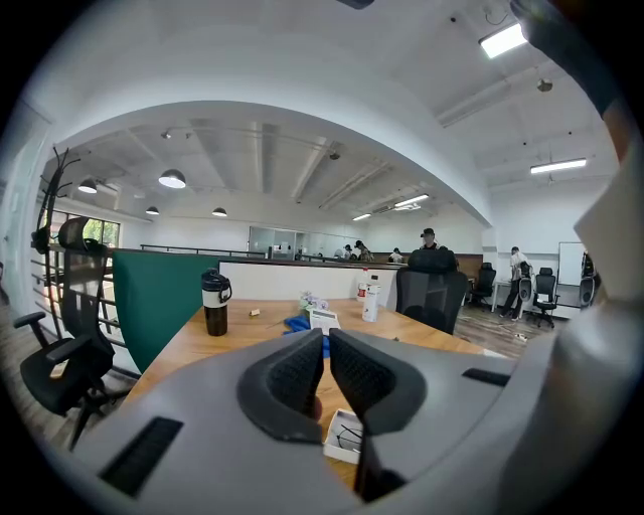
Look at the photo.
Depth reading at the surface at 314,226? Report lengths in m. About 5.83 metres
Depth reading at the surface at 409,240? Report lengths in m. About 4.65 metres
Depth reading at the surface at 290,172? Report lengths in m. About 4.16 metres
